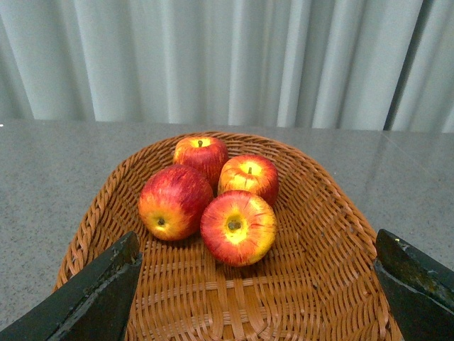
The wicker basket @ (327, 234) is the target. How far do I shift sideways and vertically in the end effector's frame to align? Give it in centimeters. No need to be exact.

right: 9 cm; down: 11 cm

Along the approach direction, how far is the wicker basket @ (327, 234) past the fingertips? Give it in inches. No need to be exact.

about 5 in

